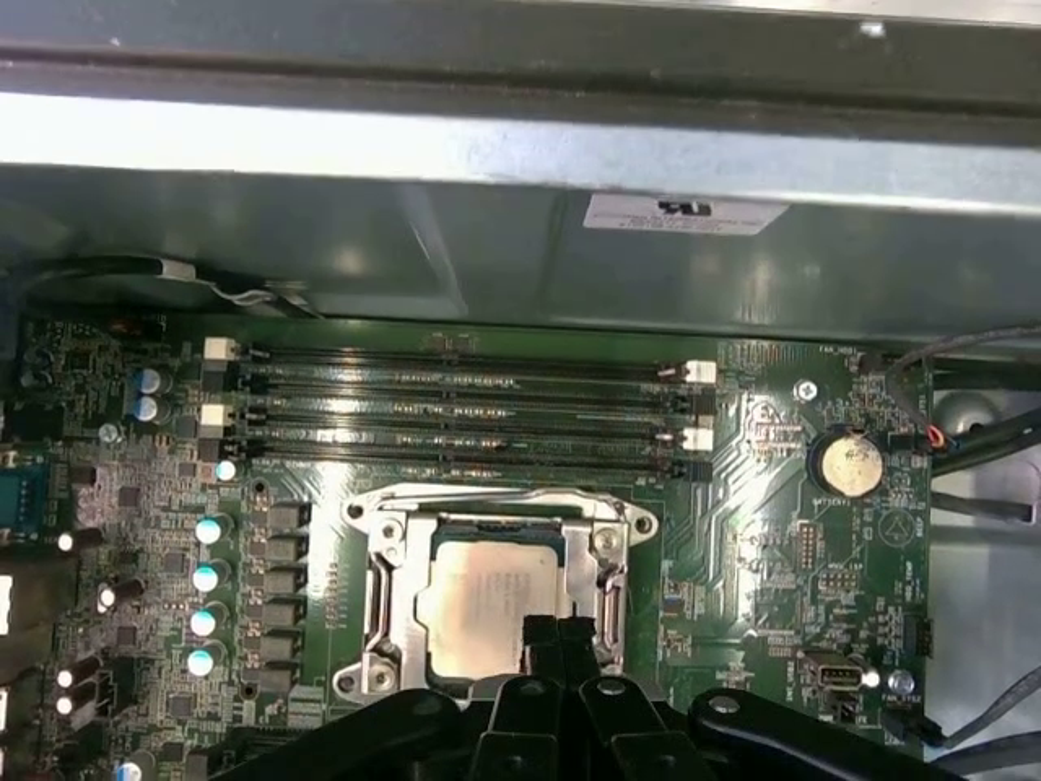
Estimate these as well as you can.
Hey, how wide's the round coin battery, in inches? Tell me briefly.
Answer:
I'd put it at 0.9 inches.
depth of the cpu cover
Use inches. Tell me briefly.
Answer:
That's 8.1 inches.
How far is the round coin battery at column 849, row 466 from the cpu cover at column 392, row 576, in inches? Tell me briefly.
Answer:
Best guess: 6.0 inches.
